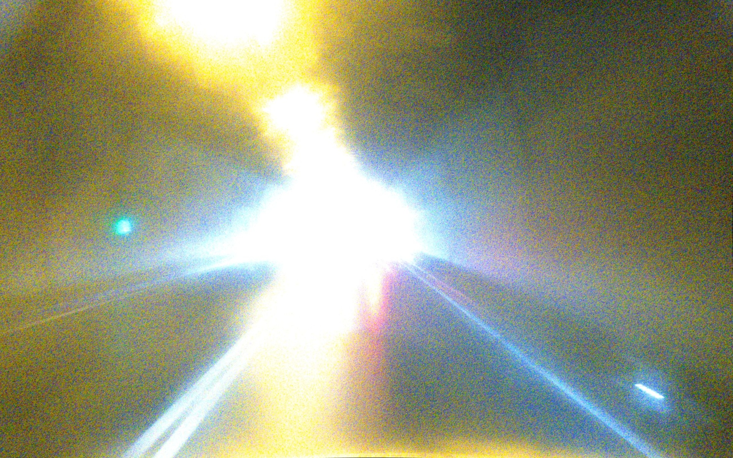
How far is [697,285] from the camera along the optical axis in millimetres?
6695

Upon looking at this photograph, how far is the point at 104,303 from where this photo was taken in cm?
1205

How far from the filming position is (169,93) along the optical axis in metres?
15.8

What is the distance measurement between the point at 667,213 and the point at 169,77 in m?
11.6

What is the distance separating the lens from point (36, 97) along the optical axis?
12156 millimetres

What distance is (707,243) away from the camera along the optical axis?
671 centimetres

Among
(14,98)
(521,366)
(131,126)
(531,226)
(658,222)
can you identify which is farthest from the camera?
(131,126)

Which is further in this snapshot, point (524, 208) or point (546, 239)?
point (524, 208)

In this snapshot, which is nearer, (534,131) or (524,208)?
(534,131)

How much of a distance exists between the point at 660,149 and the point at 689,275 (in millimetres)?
1667

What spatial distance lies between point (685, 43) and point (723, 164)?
1400 mm

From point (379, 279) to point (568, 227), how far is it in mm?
14733

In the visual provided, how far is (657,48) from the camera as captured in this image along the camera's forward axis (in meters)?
7.53

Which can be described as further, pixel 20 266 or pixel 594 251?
pixel 20 266

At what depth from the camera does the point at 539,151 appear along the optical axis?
12.5 meters

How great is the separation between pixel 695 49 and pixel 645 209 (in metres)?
2.14

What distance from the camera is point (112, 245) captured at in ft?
54.7

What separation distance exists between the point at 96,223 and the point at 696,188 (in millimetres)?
14039

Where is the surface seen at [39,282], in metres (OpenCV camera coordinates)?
(-6.92, 1.13, 12.82)

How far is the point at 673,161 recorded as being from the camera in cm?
752

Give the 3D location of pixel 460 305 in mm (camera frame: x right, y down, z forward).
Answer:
(1700, 1478, 11853)

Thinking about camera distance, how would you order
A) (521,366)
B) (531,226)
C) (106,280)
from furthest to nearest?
(106,280)
(531,226)
(521,366)

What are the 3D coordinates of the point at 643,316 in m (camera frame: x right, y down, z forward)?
(3.47, 1.11, 7.88)
